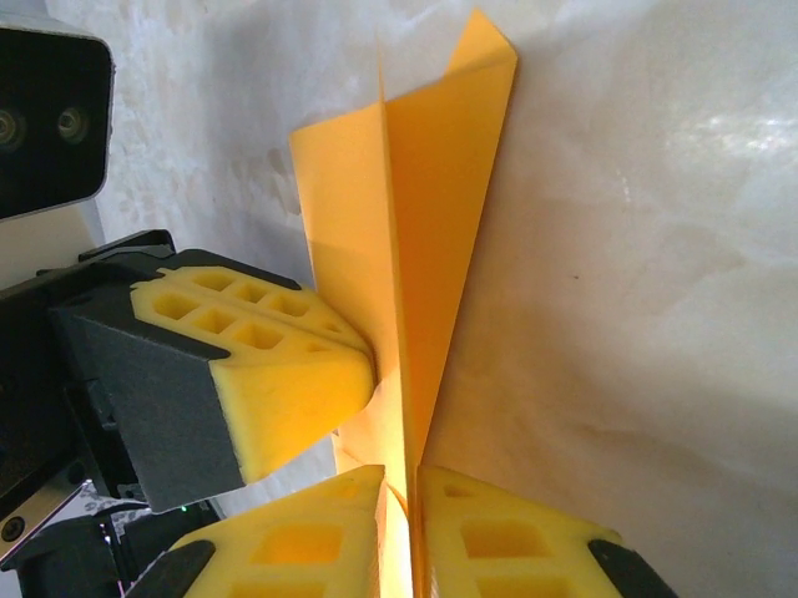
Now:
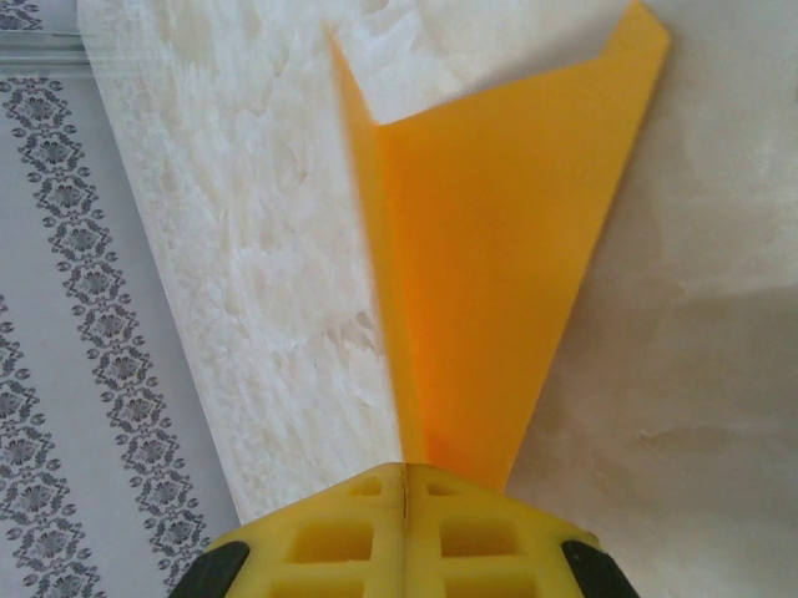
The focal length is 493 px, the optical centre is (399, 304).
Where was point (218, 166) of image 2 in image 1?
out of view
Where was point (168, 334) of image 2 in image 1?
hidden
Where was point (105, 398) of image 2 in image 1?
out of view
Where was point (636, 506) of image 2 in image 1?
[545, 490]
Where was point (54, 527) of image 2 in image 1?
out of view
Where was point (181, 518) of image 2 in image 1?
hidden
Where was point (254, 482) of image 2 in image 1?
hidden
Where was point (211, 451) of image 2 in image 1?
hidden
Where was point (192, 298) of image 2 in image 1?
hidden
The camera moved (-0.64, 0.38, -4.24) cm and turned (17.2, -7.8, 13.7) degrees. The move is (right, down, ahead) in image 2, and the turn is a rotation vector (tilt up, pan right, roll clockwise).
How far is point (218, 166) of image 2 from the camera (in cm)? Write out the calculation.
Match in image 1: out of view, so can't triangulate
Estimated depth ~ 30.9 cm
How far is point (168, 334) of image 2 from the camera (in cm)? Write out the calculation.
Match in image 1: hidden, so can't triangulate
Estimated depth ~ 67.9 cm
